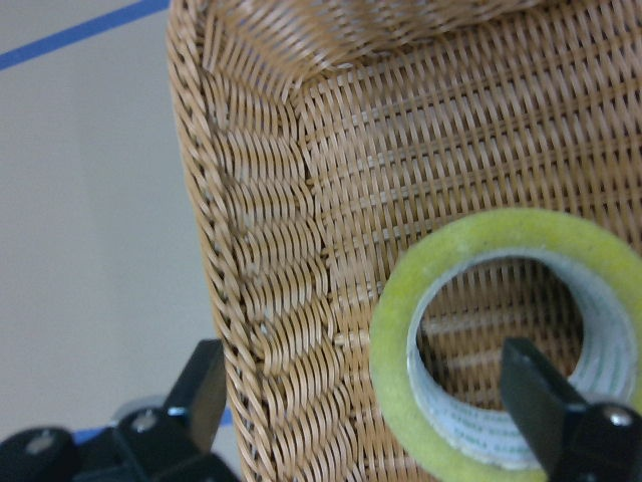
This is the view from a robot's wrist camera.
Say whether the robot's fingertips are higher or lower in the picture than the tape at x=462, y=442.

Higher.

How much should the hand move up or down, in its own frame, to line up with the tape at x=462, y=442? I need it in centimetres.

4.3cm down.

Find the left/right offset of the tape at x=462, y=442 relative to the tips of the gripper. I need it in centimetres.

4.0cm right.

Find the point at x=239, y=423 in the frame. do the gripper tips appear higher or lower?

Higher.

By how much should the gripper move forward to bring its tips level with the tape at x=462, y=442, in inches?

~0.5in.

